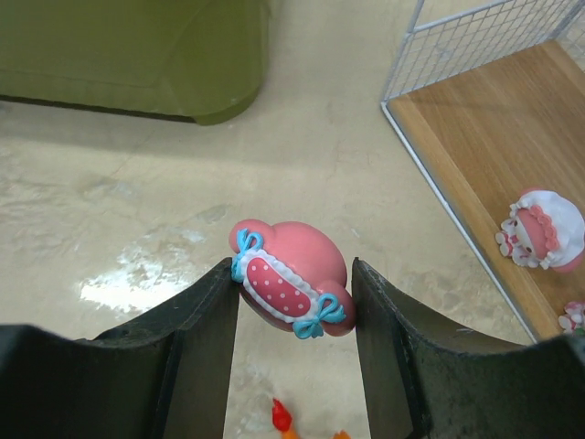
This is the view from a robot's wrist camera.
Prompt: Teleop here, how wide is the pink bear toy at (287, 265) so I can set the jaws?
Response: approx. 3.8 cm

